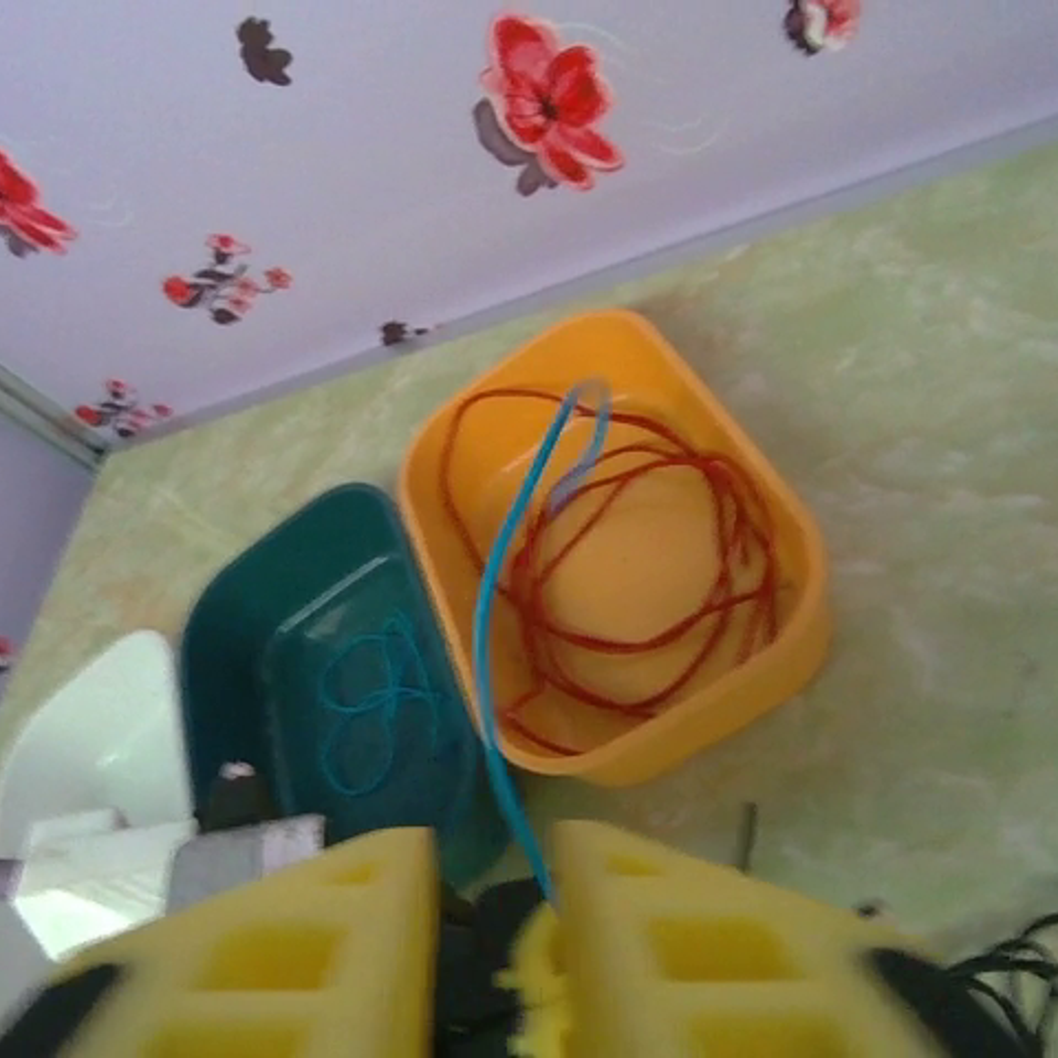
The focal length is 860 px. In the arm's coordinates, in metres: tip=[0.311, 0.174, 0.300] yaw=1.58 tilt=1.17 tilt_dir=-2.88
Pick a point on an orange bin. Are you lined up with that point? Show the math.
Orange bin: at (631, 578)
Spot straight below the gripper: below the picture
Offset right in the picture ≈ -0.076 m
Offset up in the picture ≈ 0.228 m
Picture right, in the arm's axes = (cos(yaw), sin(yaw)) = (cos(1.58), sin(1.58)) = (-0.009, 1.000)
Picture up, in the arm's axes = (-sin(yaw), cos(yaw)) = (-1.000, -0.009)
Move = offset right × picture right + offset up × picture up = -0.076 × (-0.009, 1.000) + 0.228 × (-1.000, -0.009) = (-0.227, -0.078) m
Target = tip + move = (0.311, 0.174) + (-0.227, -0.078) = (0.084, 0.096) m
Distance to move = √((-0.227)² + (-0.078)²) = 0.240 m
Lined up (within 0.02 m)? 0.240 ≥ 0.02, so no
